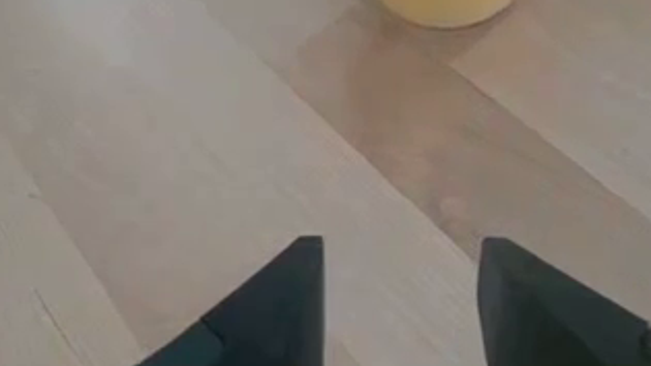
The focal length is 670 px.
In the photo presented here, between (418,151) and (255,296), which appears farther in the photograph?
(418,151)

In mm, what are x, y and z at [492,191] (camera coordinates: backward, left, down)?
(-213, -53, 3)

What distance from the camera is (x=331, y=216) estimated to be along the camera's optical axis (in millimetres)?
218

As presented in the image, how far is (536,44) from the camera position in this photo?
0.793 feet

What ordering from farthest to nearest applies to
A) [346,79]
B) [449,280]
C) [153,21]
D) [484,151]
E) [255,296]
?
1. [153,21]
2. [346,79]
3. [484,151]
4. [449,280]
5. [255,296]

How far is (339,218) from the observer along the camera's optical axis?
217mm

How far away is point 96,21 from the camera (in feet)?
0.933

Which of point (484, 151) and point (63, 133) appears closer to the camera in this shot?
point (484, 151)

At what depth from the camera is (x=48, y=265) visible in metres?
0.225

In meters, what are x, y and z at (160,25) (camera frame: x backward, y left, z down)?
(-0.277, 0.068, -0.064)

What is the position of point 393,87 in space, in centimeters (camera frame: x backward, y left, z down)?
(-24.1, -2.4, -3.4)

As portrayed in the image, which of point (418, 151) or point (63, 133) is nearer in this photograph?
point (418, 151)

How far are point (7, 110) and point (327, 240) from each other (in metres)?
0.143

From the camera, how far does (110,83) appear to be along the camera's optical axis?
0.264 meters

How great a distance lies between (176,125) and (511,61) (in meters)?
0.123

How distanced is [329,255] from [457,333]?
0.046m

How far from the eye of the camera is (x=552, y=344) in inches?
3.00

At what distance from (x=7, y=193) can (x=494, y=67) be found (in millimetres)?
180

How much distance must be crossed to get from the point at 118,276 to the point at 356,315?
0.079 m

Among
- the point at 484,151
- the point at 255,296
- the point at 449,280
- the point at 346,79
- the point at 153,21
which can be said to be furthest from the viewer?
the point at 153,21

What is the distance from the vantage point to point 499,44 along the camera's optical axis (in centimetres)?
24.4

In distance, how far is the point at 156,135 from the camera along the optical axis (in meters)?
0.247

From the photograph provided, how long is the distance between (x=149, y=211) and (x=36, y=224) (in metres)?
0.041
